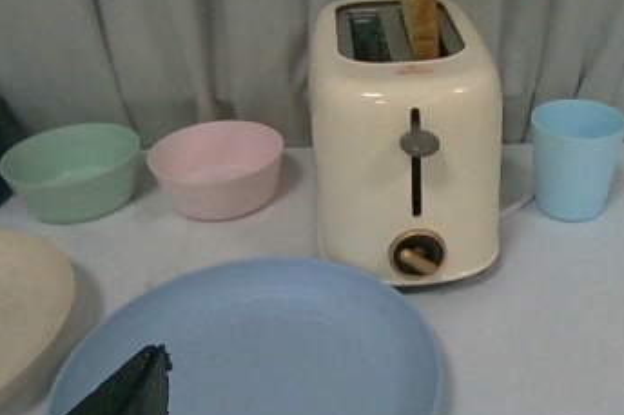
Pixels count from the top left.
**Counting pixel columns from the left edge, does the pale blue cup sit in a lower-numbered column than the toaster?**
No

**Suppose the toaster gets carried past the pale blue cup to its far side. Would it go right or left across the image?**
Right

